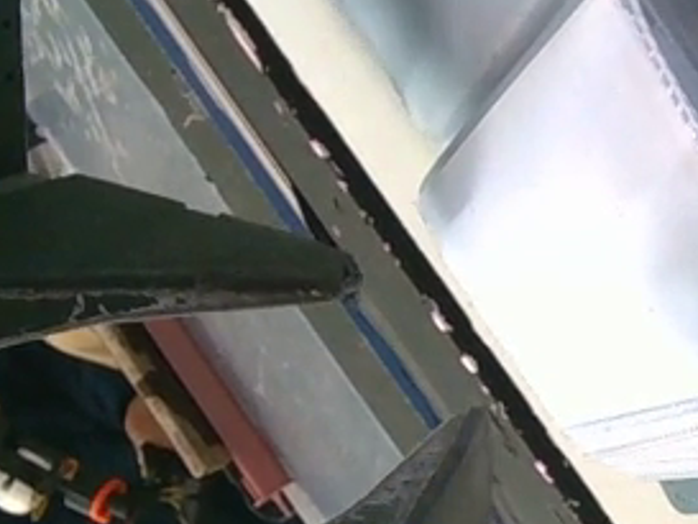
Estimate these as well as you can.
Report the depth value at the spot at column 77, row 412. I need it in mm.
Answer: around 1141 millimetres
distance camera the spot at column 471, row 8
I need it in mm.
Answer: around 166 millimetres
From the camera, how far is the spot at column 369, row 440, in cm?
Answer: around 43.8 centimetres
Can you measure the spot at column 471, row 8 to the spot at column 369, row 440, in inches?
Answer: around 11.5 inches
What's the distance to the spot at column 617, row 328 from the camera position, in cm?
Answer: around 15.7 centimetres
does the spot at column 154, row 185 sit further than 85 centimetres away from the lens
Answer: nope
